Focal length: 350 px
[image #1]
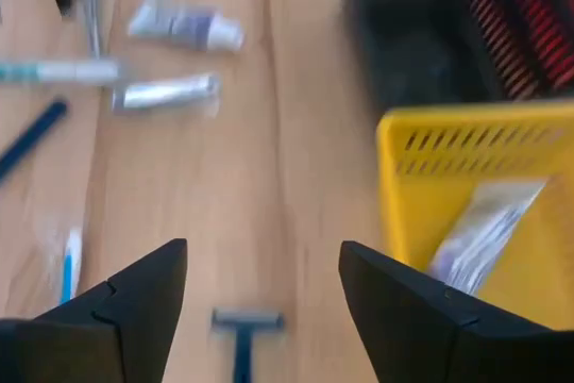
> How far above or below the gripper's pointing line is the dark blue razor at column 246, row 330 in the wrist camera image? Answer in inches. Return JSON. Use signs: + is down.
{"down_in": 3.4}
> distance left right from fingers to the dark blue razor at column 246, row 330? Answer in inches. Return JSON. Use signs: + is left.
{"left_in": 0.2}
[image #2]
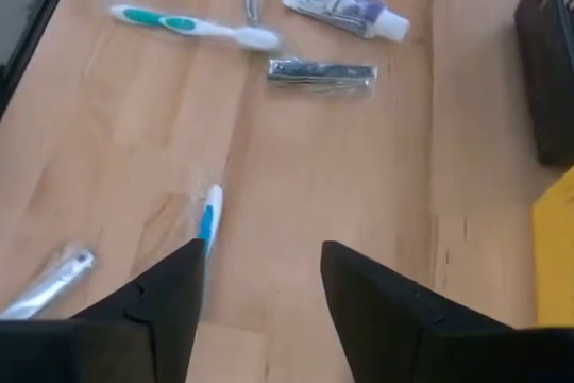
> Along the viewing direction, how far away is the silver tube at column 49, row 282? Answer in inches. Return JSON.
{"answer_in": 8.7}
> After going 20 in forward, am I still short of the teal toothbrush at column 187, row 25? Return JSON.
{"answer": false}
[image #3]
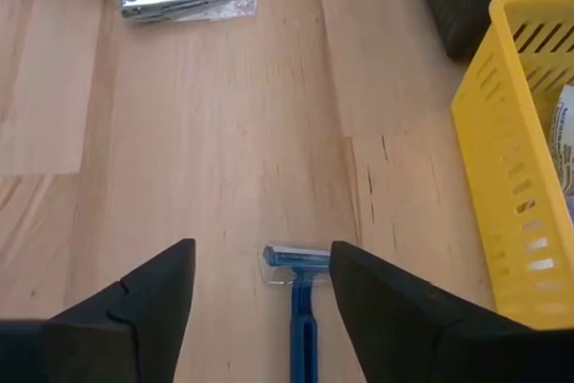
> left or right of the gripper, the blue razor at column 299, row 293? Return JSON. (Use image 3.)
{"answer": "right"}
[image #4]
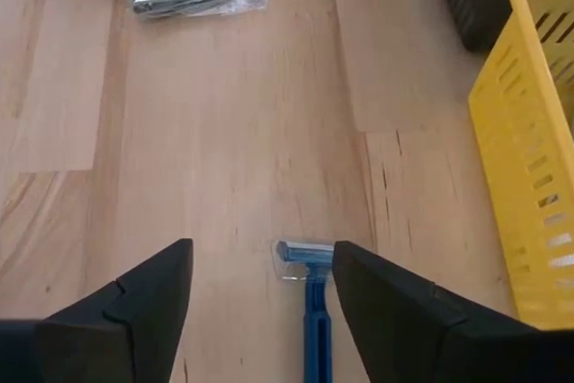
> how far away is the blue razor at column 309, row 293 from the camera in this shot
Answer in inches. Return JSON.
{"answer_in": 6.0}
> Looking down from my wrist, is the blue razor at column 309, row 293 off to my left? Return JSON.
{"answer": false}
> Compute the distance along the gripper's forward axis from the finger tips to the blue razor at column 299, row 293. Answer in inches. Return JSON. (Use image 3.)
{"answer_in": 1.3}
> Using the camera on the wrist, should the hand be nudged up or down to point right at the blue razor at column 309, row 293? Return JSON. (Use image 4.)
{"answer": "down"}
